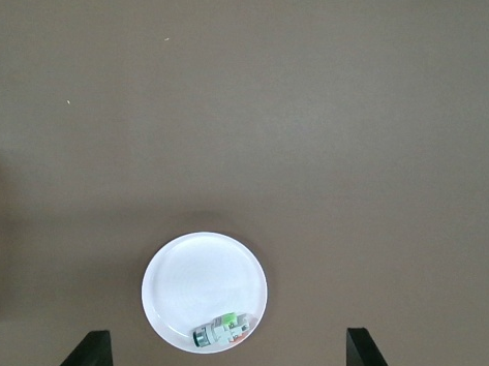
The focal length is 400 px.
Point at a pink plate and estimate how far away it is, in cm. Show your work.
Location: (194, 283)
Opposite edges: (160, 248), (248, 336)
Size in pixels = √((248 − 160)² + (336 − 248)²) = 124 px
Real size ≈ 18.2 cm
Depth = focal length × real size ÷ size in pixels = 400 × 18.2 ÷ 124 = 58.7 cm
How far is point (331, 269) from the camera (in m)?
0.611
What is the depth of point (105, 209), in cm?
58.8
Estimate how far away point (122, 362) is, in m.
0.610
